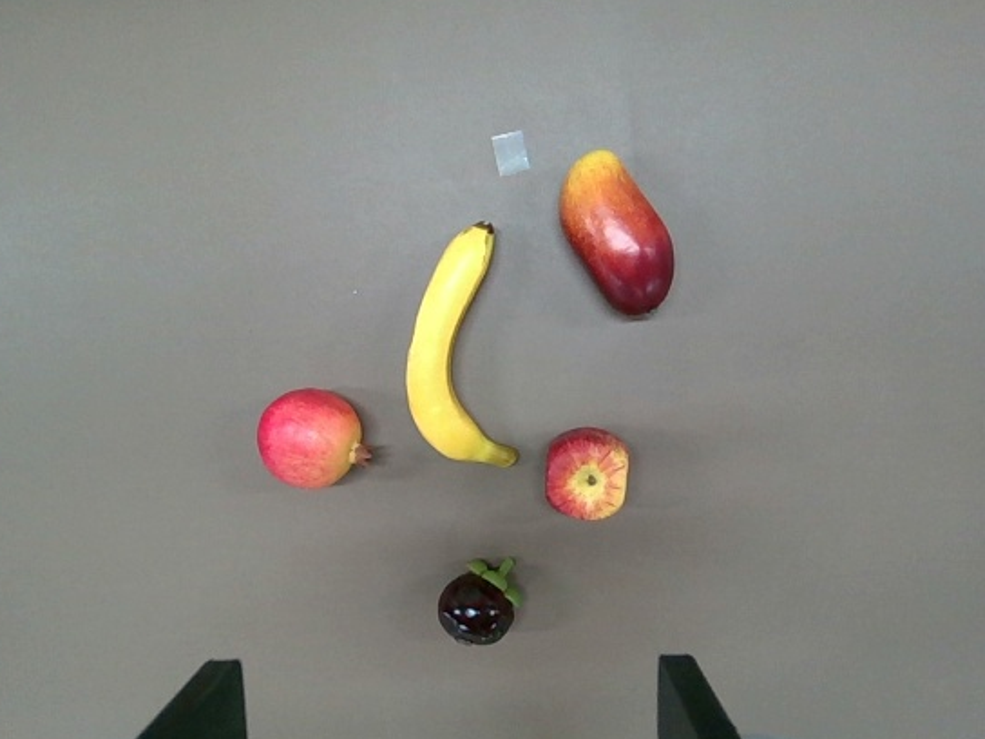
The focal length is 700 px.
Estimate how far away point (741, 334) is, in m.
0.547
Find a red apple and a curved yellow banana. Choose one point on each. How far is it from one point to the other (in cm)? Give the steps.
Red apple: pixel (589, 459), depth: about 51.0 cm
Curved yellow banana: pixel (444, 419), depth: about 54.1 cm
Gap in the image plane: about 11.1 cm
Depth gap = 54.1 - 51.0 = 3.1 cm
Distance = sqrt(gap in the image plane^2 + depth gap^2) = sqrt(11.1^2 + 3.1^2) = 11.5 cm
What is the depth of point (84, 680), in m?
0.641
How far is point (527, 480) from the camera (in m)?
0.579
